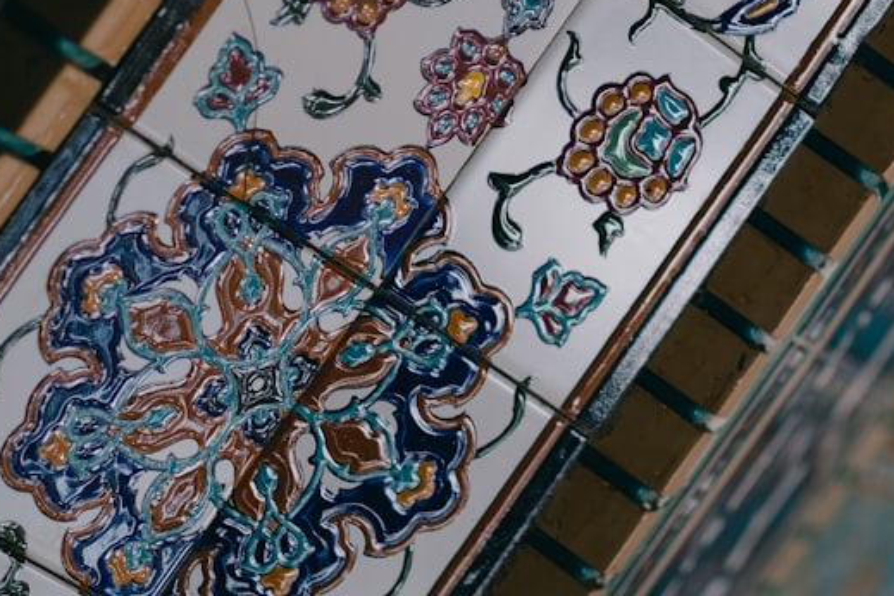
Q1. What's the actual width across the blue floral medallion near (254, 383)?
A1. approximately 250 millimeters

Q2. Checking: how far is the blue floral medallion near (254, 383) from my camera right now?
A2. approximately 955 millimeters

